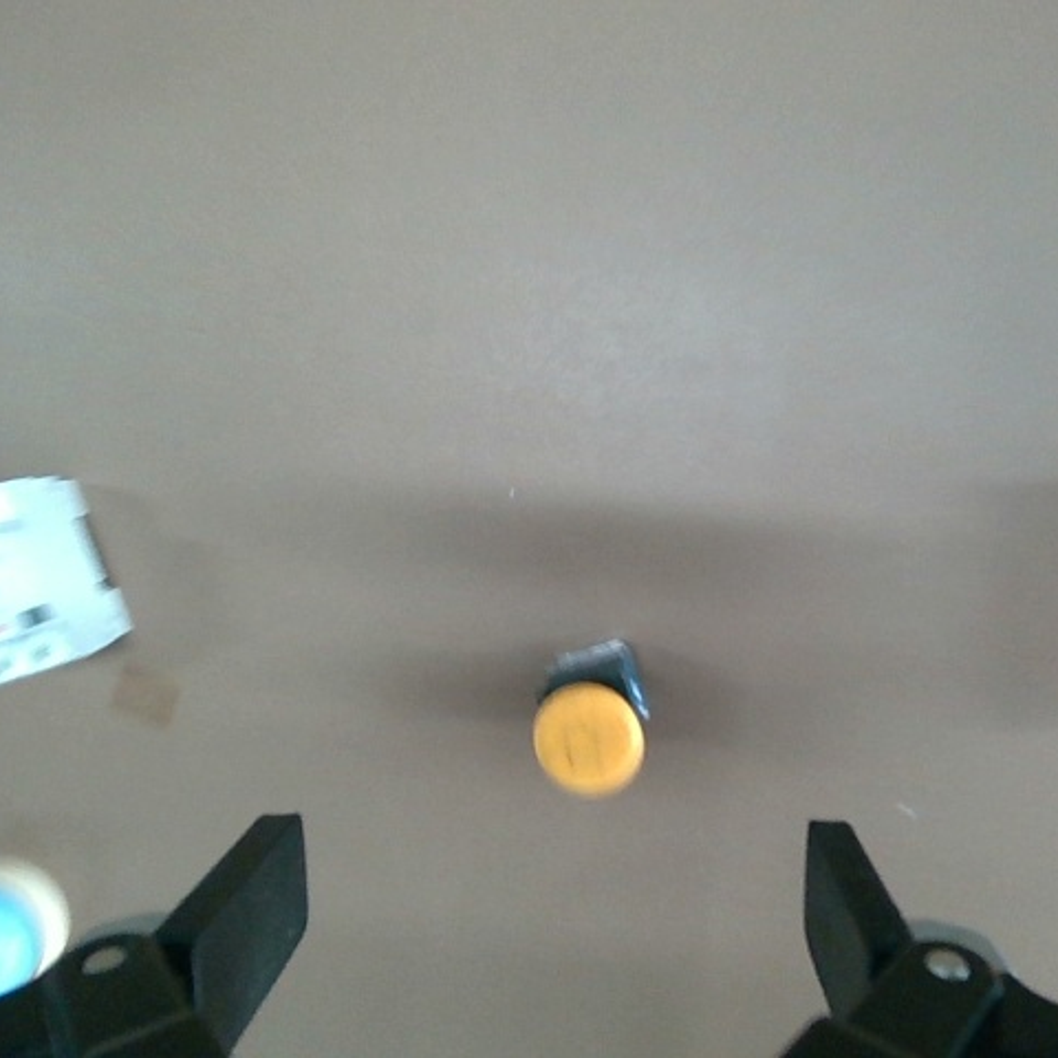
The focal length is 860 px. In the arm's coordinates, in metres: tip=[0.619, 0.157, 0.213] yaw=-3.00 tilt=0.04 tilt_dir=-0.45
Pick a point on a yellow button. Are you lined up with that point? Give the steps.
Yellow button: at (587, 737)
Going straight down, the gripper lands at: (609, 622)
Gap right in the picture ≈ -0.005 m
Gap up in the picture ≈ -0.027 m
Picture right, in the arm's axes = (cos(yaw), sin(yaw)) = (cos(-3.00), sin(-3.00)) = (-0.990, -0.141)
Picture up, in the arm's axes = (-sin(yaw), cos(yaw)) = (0.141, -0.990)
Move = gap right × picture right + gap up × picture up = -0.005 × (-0.990, -0.141) + (-0.027) × (0.141, -0.990) = (0.001, 0.027) m
Target = tip + move = (0.619, 0.157) + (0.001, 0.027) = (0.620, 0.184) m
Length of the move = √(0.001² + 0.027²) = 0.027 m
Lined up (within 0.02 m)? 0.027 ≥ 0.02, so no
